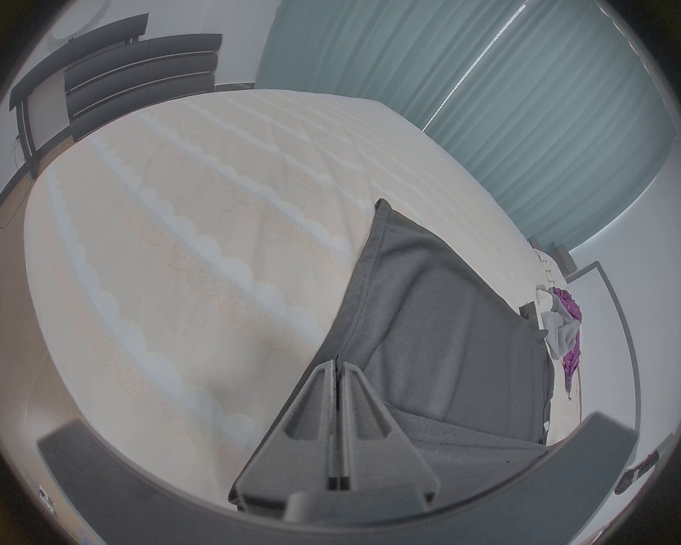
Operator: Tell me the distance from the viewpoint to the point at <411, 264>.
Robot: 0.198 meters
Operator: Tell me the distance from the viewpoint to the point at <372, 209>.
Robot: 0.224 meters
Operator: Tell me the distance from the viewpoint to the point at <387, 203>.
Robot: 0.229 meters
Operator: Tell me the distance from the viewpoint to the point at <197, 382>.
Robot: 0.079 meters
